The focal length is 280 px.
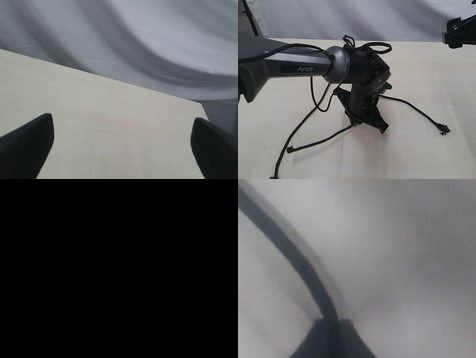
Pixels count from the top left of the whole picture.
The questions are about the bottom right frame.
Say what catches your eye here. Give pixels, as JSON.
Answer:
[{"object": "strand", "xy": [287, 253]}]

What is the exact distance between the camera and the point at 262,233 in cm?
13.2

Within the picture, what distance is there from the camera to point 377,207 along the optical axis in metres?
0.12

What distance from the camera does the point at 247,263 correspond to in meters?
0.14

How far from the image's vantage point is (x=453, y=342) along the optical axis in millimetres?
138

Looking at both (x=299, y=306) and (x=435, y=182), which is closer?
(x=435, y=182)

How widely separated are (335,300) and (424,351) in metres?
0.05

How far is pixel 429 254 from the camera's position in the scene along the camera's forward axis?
12.8 cm

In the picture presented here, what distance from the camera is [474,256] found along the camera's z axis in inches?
4.99

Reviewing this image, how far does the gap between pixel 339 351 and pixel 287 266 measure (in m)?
0.06

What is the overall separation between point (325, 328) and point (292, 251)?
0.137 feet

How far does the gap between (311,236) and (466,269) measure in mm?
70

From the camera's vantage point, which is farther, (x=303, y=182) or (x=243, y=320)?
(x=243, y=320)

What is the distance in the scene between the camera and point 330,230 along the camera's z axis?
0.421 feet

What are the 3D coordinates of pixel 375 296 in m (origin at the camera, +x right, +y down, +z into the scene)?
(0.009, 0.013, 0.136)

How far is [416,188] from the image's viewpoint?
0.396ft

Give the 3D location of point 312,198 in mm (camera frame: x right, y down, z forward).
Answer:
(-20, -31, 125)
